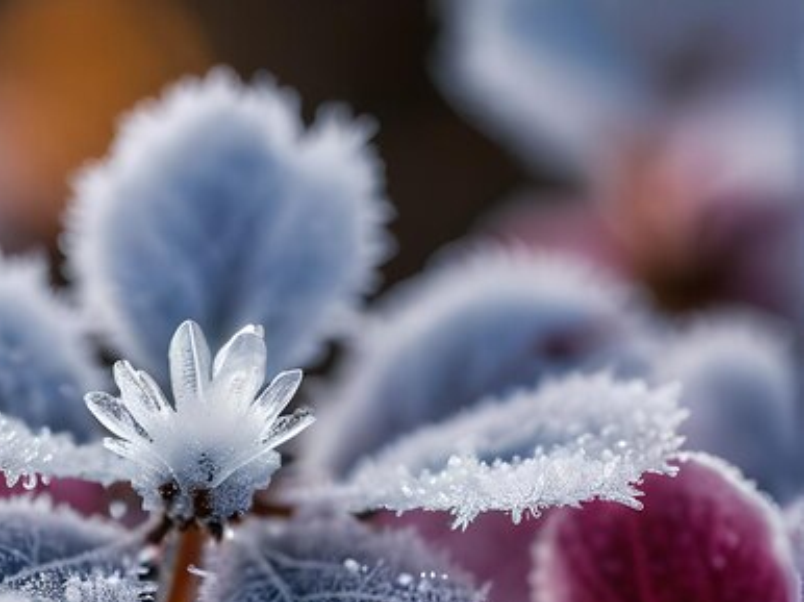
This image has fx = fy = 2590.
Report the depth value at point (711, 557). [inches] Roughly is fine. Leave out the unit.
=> 6
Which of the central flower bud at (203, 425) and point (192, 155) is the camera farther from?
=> point (192, 155)
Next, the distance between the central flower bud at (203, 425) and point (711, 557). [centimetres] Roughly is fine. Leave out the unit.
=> 3
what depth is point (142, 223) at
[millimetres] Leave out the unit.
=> 168
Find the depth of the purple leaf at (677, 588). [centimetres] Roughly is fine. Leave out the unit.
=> 15
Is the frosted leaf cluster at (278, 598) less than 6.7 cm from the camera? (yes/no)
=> No.
